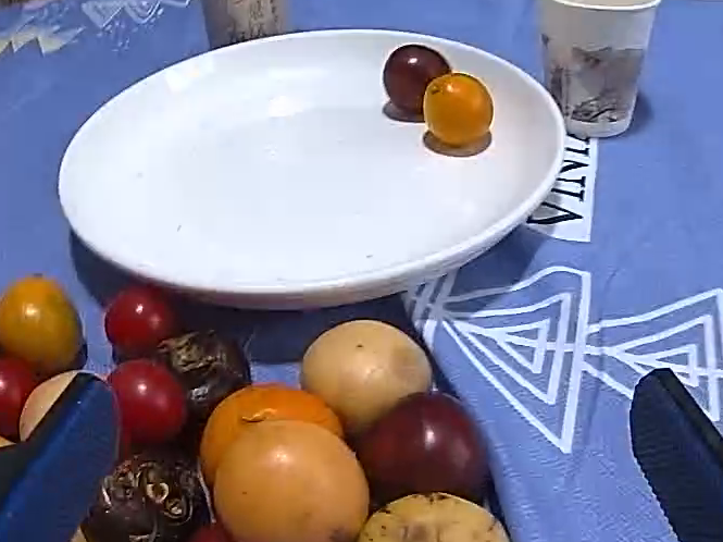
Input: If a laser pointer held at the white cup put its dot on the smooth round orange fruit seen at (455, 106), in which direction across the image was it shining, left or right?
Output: Left.
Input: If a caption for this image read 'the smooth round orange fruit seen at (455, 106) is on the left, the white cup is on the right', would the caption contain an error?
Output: No.
